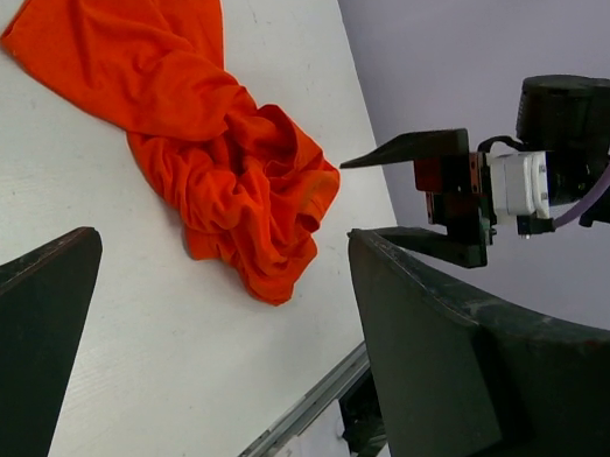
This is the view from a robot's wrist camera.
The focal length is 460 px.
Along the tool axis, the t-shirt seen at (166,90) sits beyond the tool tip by 10.0 inches.
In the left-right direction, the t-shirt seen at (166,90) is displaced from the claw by 2.5 inches to the left.
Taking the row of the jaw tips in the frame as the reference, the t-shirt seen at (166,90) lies above it.
